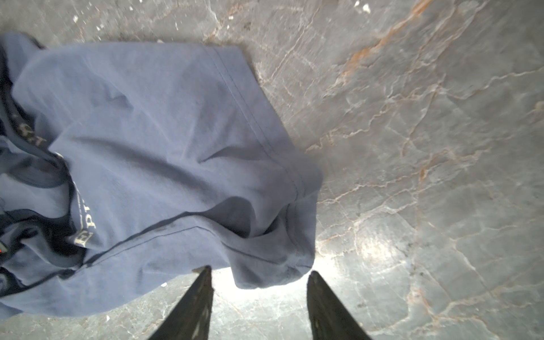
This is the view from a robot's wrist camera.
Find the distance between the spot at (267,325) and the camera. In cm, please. 17
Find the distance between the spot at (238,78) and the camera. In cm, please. 16
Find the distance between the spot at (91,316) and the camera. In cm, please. 23
